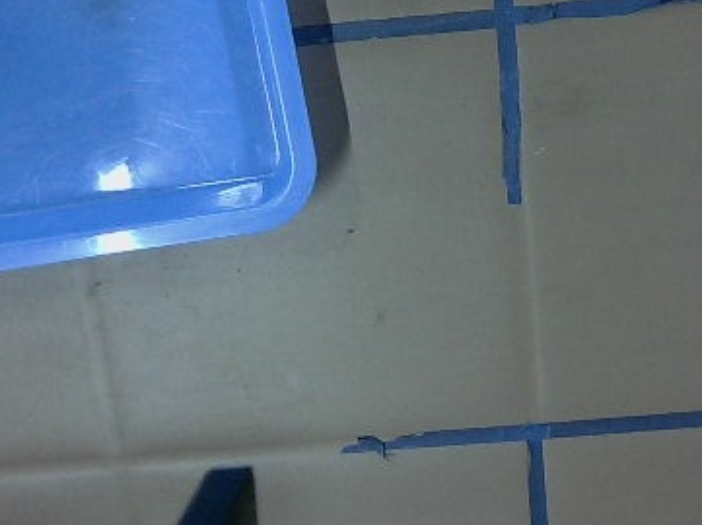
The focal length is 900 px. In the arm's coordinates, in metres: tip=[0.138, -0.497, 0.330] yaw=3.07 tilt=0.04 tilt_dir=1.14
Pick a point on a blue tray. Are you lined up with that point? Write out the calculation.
Blue tray: at (69, 78)
Spot straight below the gripper: (491, 172)
Gap right in the image ~ -0.226 m
Gap up in the image ~ 0.056 m
Image right, in the arm's axes = (cos(yaw), sin(yaw)) = (cos(3.07), sin(3.07)) = (-0.997, 0.072)
Image up, in the arm's axes = (-sin(yaw), cos(yaw)) = (-0.072, -0.997)
Move = gap right * image right + gap up * image up = -0.226 * (-0.997, 0.072) + 0.056 * (-0.072, -0.997) = (0.221, -0.072) m
New position = tip + move = (0.138, -0.497) + (0.221, -0.072) = (0.359, -0.569) m
Length of the move = sqrt(0.221**2 + (-0.072)**2) = 0.232 m
Lined up (within 0.02 m)? 0.232 >= 0.02, so no
